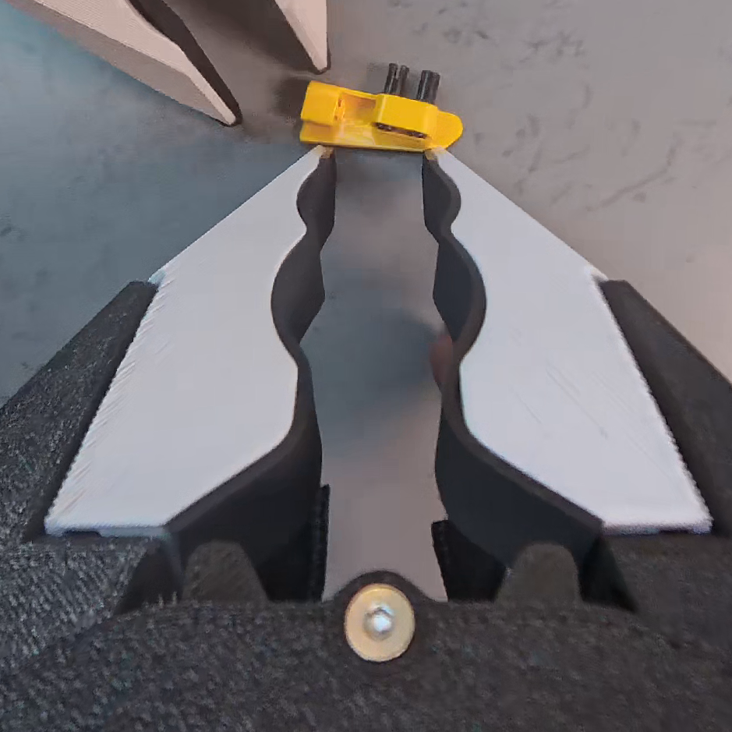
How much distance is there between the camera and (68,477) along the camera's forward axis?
7.3cm

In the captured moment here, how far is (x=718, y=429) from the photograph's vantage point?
7.5cm

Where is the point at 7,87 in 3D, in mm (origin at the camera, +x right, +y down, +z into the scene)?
(-93, -72, 153)

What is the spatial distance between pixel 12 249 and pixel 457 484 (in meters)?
0.138

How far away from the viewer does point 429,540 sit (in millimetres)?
167

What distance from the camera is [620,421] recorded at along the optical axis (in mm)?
76

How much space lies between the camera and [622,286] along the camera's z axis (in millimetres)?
93

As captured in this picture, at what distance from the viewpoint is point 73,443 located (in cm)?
7.6

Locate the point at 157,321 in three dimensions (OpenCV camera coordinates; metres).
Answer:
(-0.029, -0.007, 0.089)

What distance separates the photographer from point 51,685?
56 millimetres

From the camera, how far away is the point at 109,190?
6.17 inches

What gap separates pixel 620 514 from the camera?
0.068 meters

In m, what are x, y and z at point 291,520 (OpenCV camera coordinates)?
(-0.009, 0.017, 0.082)
